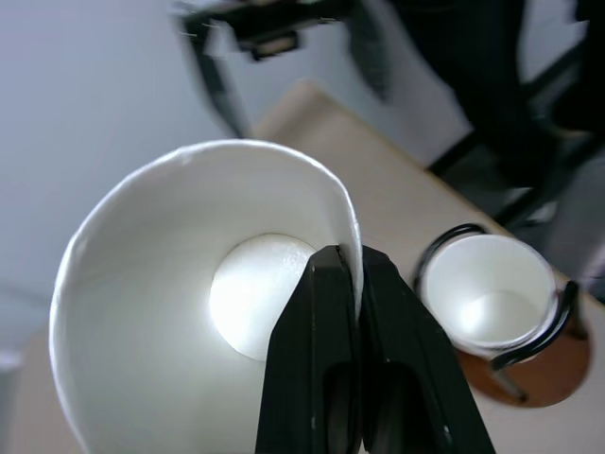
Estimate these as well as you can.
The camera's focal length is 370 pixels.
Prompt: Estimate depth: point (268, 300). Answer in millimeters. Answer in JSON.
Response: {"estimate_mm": 135}

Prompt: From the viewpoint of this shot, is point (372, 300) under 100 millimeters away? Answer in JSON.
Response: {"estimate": true}

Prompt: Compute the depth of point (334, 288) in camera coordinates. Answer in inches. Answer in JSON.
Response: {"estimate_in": 2.8}

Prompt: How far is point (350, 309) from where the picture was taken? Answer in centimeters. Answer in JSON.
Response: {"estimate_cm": 6.7}

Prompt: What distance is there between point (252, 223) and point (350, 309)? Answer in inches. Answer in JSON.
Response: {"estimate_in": 2.8}

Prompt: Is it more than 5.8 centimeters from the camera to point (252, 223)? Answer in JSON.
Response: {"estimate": true}

